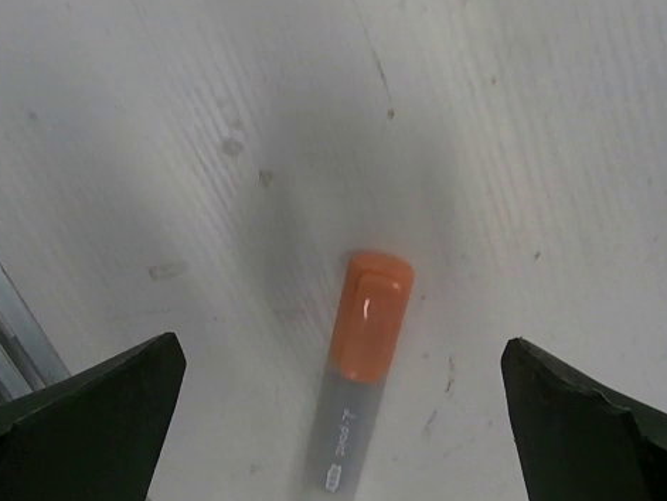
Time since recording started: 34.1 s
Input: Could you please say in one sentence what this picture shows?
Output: The picture shows a view from a gripper, with its two dark fingers on either side of an orange-ended, pen-like object on a pale, marked surface.
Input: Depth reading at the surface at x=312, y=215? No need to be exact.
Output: 8 inches
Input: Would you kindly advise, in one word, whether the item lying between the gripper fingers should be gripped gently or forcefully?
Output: Gently
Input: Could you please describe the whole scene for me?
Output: A pen-like object with an orange end and a translucent grey body lies on a pale, scuffed surface with a faint wood-like grain. Two dark gripper fingers reach in from the lower left and lower right, on either side of it. Part of a grey, metallic-looking item is visible at the left edge.
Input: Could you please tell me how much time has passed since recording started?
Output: 34.1 seconds
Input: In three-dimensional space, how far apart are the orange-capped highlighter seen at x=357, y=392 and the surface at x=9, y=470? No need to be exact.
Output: 5 inches
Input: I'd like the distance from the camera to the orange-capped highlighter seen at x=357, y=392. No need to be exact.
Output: 8 inches
